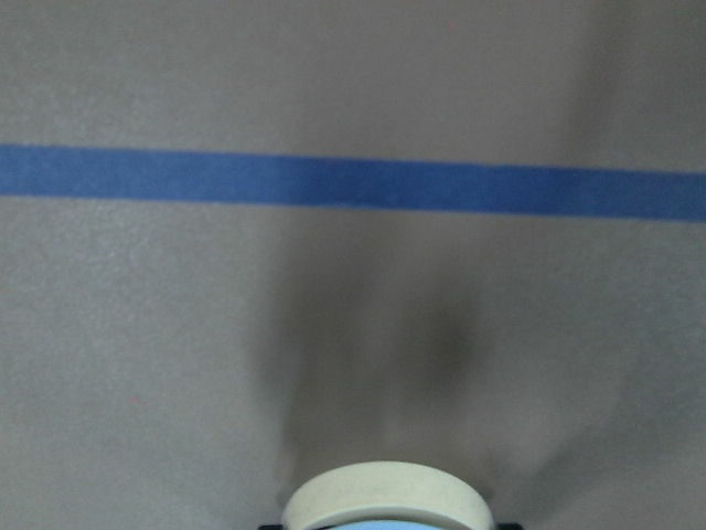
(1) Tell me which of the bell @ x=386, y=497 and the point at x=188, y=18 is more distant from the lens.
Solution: The bell @ x=386, y=497.
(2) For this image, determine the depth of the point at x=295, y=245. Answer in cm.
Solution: Around 11.5 centimeters.
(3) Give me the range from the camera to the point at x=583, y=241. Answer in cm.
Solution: Around 11.5 centimeters.
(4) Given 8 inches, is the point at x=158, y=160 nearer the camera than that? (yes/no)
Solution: Yes.
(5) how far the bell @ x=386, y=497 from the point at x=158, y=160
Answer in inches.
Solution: Around 3.9 inches.
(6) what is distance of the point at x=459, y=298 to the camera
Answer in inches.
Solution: Around 4.9 inches.
